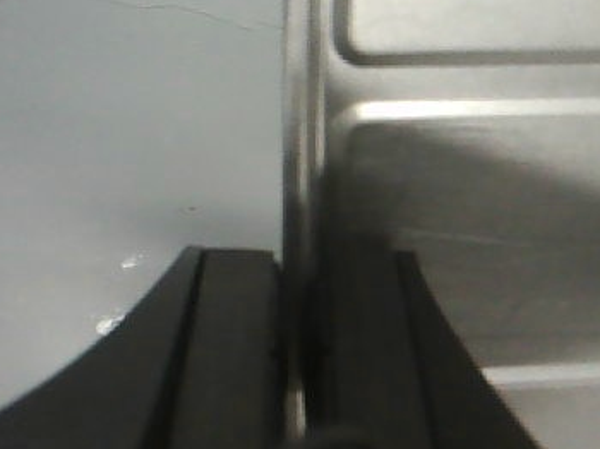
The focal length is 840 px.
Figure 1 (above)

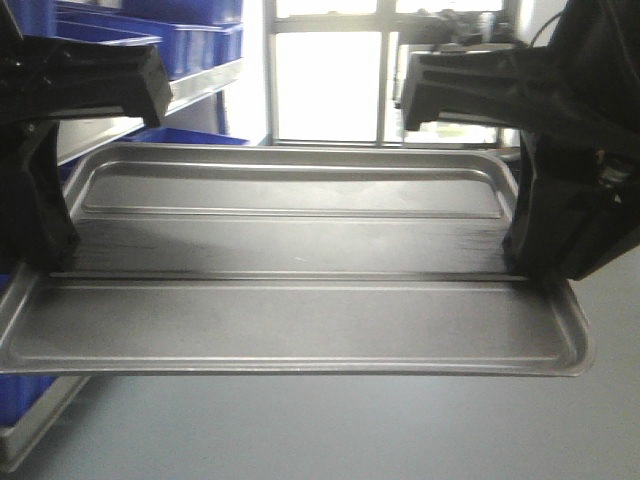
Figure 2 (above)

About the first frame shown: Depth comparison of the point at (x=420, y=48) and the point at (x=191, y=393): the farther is the point at (x=420, y=48).
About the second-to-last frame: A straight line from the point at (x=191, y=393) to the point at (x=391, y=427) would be two centimetres long.
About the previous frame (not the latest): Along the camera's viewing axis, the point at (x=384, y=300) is ten centimetres out.
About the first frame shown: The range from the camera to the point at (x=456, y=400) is eight centimetres.
